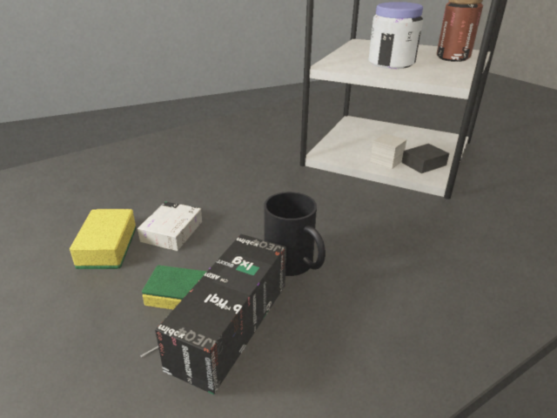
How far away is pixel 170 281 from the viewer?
59.4cm

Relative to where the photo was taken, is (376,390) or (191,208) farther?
(191,208)

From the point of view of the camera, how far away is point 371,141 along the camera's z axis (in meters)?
1.00

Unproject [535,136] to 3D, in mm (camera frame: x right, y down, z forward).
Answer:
(577, -164, 1062)

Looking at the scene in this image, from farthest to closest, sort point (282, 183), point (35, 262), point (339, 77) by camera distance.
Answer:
point (282, 183) > point (339, 77) > point (35, 262)

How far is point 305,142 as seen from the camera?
0.90 metres

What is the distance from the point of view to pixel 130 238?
0.70 meters

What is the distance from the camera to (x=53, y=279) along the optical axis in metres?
0.63

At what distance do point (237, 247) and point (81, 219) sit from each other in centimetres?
33.4

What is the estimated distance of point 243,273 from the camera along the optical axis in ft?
1.79

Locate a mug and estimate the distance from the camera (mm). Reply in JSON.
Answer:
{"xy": [294, 230], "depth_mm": 605}

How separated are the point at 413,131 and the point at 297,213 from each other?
0.50m

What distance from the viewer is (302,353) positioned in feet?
1.75

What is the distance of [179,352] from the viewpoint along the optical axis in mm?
470

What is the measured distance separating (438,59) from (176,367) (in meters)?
0.73

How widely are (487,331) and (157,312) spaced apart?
414mm

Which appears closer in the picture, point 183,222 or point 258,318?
point 258,318

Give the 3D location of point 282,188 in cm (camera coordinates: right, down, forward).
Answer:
(0.7, -3.8, 85.6)

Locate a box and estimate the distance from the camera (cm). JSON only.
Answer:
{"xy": [170, 225], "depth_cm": 70.1}
